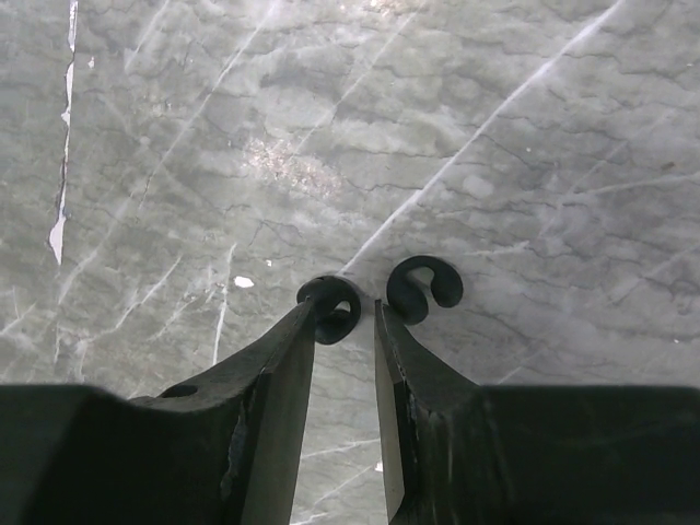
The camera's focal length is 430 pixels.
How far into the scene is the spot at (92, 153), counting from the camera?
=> Somewhere near 16.8 cm.
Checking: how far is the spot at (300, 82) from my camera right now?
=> I'd say 14.3 cm.
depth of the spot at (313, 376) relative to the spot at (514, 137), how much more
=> The gap is 5.1 cm.
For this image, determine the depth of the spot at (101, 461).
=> 3.6 cm or so.
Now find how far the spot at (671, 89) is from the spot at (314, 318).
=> Roughly 13.2 cm.
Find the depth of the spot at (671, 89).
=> Estimated at 12.3 cm.
